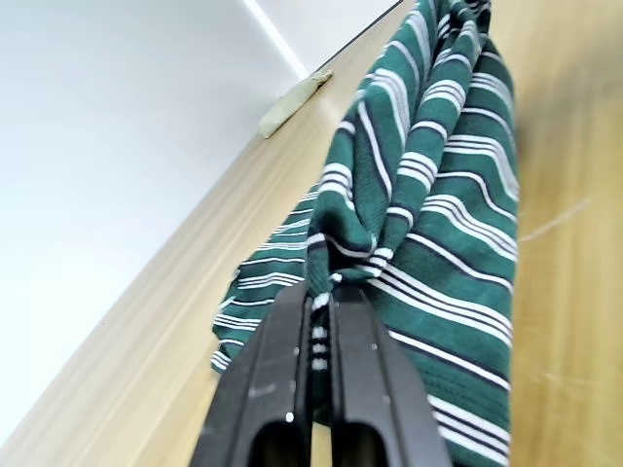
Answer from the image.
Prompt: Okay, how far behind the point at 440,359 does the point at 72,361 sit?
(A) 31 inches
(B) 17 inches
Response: (B)

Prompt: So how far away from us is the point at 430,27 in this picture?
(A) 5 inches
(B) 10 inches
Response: (A)

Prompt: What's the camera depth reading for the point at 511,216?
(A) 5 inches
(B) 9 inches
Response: (A)

